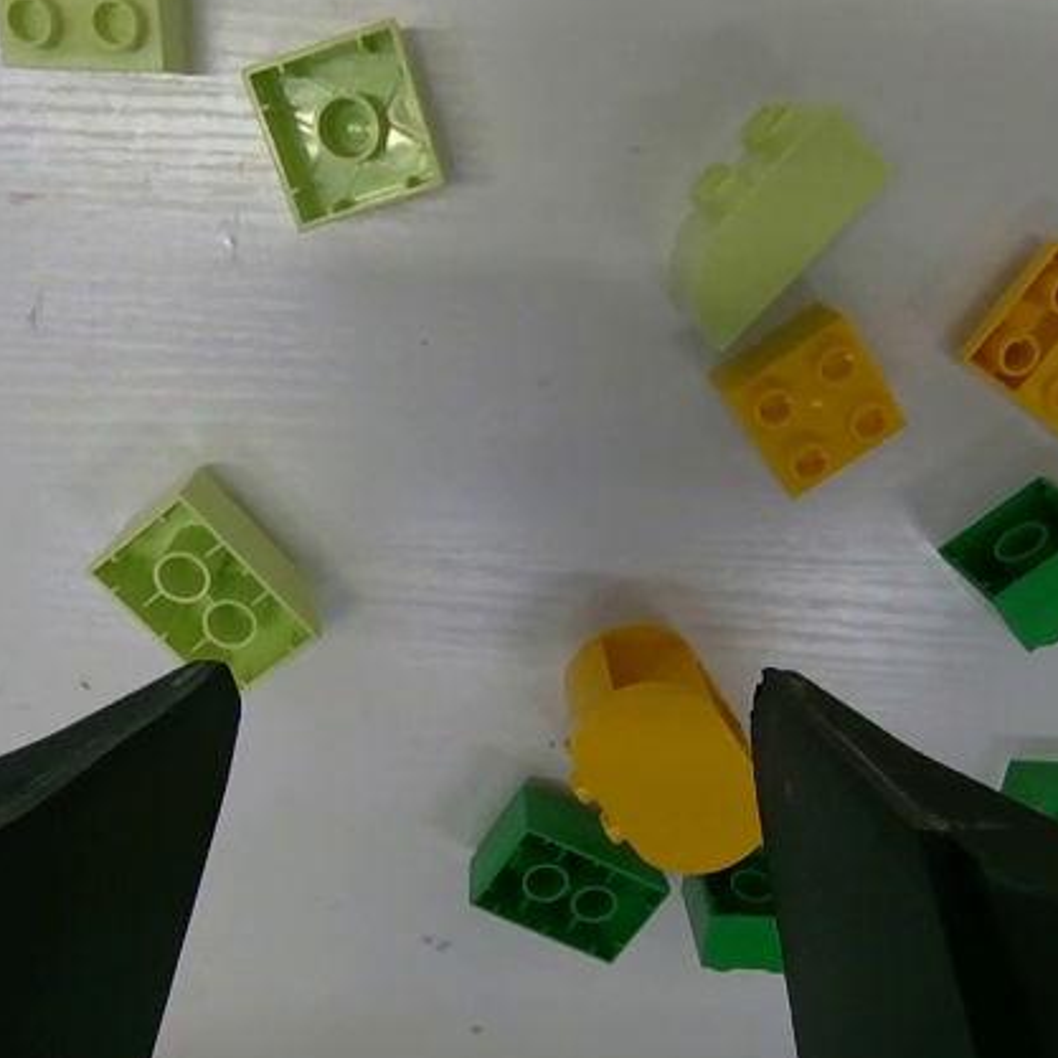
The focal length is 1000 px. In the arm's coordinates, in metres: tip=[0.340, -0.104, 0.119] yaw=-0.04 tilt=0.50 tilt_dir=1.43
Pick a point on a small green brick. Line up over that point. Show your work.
Small green brick: pixel (1038, 556)
Going straight down, the gripper lands at: (472, 480)
Error right in the image ≈ 0.135 m
Error up in the image ≈ -0.013 m
Image right, in the arm's axes = (cos(yaw), sin(yaw)) = (cos(-0.04), sin(-0.04)) = (0.999, -0.040)
Image up, in the arm's axes = (-sin(yaw), cos(yaw)) = (0.040, 0.999)
Move = error right × image right + error up × image up = 0.135 × (0.999, -0.040) + (-0.013) × (0.040, 0.999) = (0.134, -0.018) m
Goal = tip + move = (0.340, -0.104) + (0.134, -0.018) = (0.474, -0.122) m
Length of the move = √(0.134² + (-0.018)²) = 0.135 m
Lined up already (within 0.02 m)? 0.135 ≥ 0.02, so no
